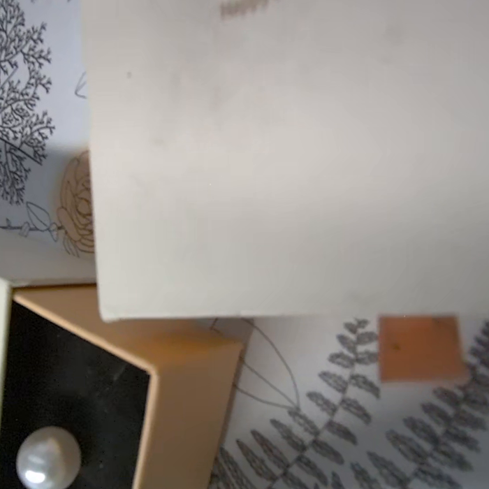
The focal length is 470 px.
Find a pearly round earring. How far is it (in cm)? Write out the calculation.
Pixel: (48, 453)
Endpoints: (17, 461), (80, 461)
Size in the image = 80 - 17 = 63 px
Actual size: about 1.5 cm
Distance = focal length * actual size / size in the image = 470 * 1.5 / 63 = 11.2 cm
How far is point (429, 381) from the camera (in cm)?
8.2
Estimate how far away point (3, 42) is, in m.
0.140
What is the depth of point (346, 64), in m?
0.056
